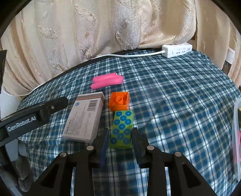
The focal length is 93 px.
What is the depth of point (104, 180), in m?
0.099
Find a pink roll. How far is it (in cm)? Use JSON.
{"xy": [107, 82], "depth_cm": 20.8}
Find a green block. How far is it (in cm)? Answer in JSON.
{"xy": [121, 129], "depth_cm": 13.0}
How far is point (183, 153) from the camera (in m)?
0.099
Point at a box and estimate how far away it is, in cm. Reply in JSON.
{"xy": [84, 117], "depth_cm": 15.1}
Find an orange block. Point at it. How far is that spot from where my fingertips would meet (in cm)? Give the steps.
Where the fingertips would meet: at (122, 131), depth ~ 12.9 cm
Orange block: at (119, 102), depth ~ 15.1 cm
Forward = object depth - fingertip depth = 15.1 - 12.9 = 2.2 cm
Right of the fingertips ~ -0.4 cm
Down from the fingertips ~ -4.2 cm
Total distance = sqrt(forward**2 + right**2 + down**2) = sqrt(2.2**2 + (-0.4)**2 + (-4.2)**2) = 4.8 cm
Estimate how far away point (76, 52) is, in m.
0.310
